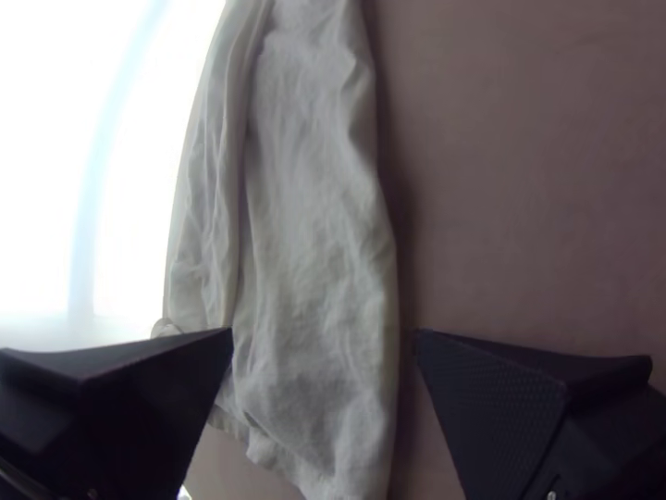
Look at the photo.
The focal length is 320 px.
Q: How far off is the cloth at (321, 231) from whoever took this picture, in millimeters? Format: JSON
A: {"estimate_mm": 172}
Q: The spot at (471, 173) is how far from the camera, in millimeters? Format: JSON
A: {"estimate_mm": 111}
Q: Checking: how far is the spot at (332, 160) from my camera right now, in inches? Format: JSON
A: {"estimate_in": 6.8}
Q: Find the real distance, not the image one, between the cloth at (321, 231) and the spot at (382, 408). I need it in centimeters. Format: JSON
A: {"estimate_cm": 9.5}
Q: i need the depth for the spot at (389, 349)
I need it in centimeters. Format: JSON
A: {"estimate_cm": 12.9}
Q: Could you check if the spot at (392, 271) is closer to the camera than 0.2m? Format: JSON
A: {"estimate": true}
